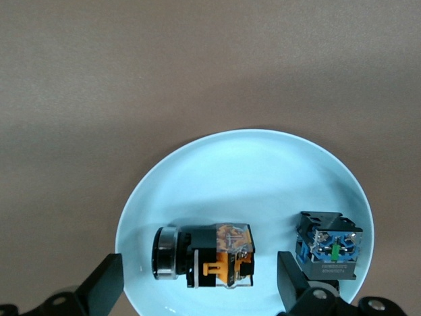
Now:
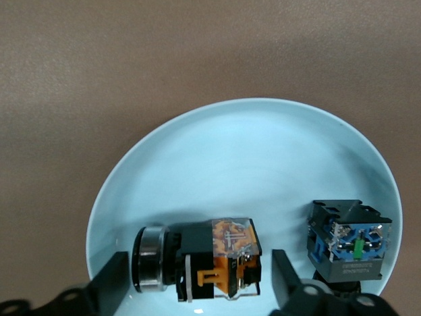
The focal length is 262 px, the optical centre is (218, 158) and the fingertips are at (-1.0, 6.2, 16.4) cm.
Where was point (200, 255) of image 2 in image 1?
[206, 250]
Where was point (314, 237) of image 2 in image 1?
[301, 242]
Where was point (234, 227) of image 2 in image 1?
[234, 231]
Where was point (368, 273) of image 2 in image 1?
[343, 273]
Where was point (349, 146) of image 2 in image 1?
[330, 168]
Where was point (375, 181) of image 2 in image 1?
[351, 197]
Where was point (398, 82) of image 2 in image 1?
[372, 116]
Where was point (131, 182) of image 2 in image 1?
[153, 191]
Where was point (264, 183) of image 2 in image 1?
[260, 196]
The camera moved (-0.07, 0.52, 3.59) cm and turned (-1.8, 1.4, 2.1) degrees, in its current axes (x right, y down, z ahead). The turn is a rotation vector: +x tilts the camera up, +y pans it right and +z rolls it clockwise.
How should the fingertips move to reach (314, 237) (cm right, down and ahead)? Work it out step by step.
Same point in image 1: (301, 242)
Lens distortion: small
With the camera's turn undone = (301, 242) rotated by (1.8, -1.4, -2.1) degrees = (296, 230)
Parallax in x = 296 − 314 = -18 px
Pixels from centre = 296 − 218 = 78 px
Depth = (focal length × move right − pixels from centre × move ahead) ÷ parallax = (262 × (-0.07) − 78 × 3.59) ÷ (-18) = (-18.34 − 280.02) ÷ (-18) = -298.36 ÷ (-18) = 16.6 cm
Right of the camera = (x − centre x) × depth ÷ focal length = (314 − 218) × 16.6 ÷ 262 = 6.1 cm
Down from the camera = (y − centre y) × depth ÷ focal length = (237 − 158) × 16.6 ÷ 262 = 5.0 cm
From the fingertips = (right, down, depth) − fingertips = (6.1, 5.0, 16.6) − (-1.0, 6.2, 16.4) = (7.1, -1.2, 0.2) cm
Would closing now pinch that exact spot? no
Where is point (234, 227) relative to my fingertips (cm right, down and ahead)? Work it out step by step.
Same point in image 1: (234, 231)
Lens distortion: small
With the camera's turn undone = (234, 231) rotated by (1.8, -1.4, -2.1) degrees = (230, 222)
Parallax in y = 222 − 227 = -5 px, too small to triangulate
Estimated depth ≈ 15.1 cm
Right of the camera = (x − centre x) × depth ÷ focal length = (234 − 218) × 15.1 ÷ 262 = 0.9 cm
Down from the camera = (y − centre y) × depth ÷ focal length = (227 − 158) × 15.1 ÷ 262 = 4.0 cm
From the fingertips = (right, down, depth) − fingertips = (0.9, 4.0, 15.1) − (-1.0, 6.2, 16.4) = (1.9, -2.2, -1.3) cm
Would closing now pinch that exact spot? no
